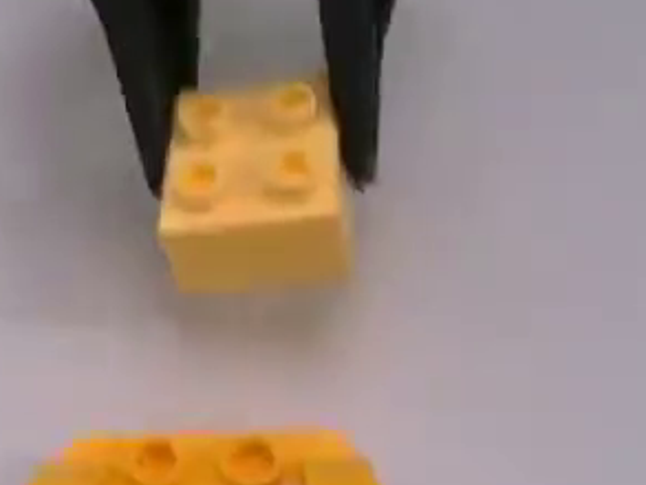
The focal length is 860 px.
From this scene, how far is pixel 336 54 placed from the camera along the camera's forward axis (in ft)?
0.510

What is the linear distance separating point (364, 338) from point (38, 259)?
0.255 ft

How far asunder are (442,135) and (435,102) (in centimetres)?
1.3

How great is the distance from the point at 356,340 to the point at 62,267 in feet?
0.228

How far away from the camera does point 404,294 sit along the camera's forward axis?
7.64 inches

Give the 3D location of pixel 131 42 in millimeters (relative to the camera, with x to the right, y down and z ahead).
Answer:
(-35, -37, 157)

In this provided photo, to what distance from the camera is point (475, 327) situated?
189mm

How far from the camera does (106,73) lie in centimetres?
24.1

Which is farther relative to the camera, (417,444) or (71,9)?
(71,9)

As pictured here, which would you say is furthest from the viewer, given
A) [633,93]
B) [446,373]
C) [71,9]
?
[71,9]

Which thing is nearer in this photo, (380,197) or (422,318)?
(422,318)

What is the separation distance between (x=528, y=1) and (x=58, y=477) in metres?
0.203

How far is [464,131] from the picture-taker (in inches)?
9.02

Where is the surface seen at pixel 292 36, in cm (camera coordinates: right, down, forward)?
(-1.0, -6.0, 25.4)

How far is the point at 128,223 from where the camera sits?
0.205m

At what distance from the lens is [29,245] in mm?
199

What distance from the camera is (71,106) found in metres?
0.232

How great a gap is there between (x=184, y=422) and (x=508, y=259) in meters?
0.082

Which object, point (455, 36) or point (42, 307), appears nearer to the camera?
point (42, 307)

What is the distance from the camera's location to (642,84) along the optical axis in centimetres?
24.4

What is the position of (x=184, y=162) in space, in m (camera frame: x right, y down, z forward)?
(-0.025, -0.015, 0.156)

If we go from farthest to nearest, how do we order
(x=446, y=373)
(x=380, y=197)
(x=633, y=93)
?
(x=633, y=93), (x=380, y=197), (x=446, y=373)

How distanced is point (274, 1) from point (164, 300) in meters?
0.116
